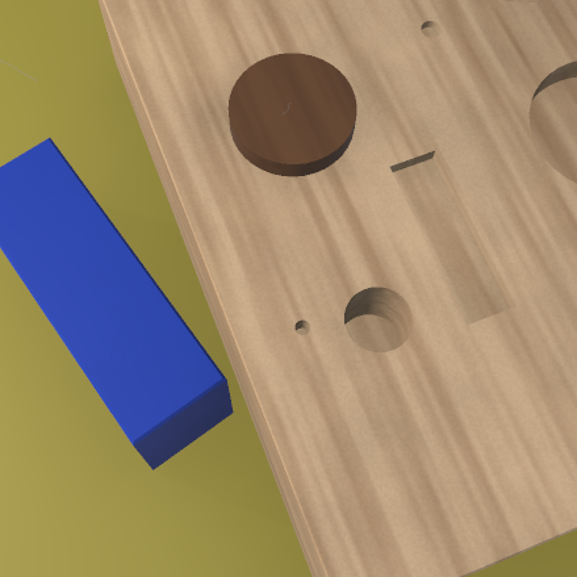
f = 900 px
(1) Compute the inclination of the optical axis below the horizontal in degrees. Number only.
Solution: 70
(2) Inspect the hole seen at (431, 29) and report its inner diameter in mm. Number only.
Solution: 6
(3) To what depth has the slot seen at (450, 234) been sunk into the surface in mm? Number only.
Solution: 5
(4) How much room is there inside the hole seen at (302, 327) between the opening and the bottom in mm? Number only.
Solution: 7
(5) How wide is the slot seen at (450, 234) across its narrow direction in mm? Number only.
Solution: 14
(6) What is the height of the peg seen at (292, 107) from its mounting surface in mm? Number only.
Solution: 7
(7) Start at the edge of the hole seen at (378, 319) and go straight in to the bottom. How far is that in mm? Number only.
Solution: 23
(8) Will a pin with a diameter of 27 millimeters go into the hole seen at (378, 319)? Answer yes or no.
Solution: no
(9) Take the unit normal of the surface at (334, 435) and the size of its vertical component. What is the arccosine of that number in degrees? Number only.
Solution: 0
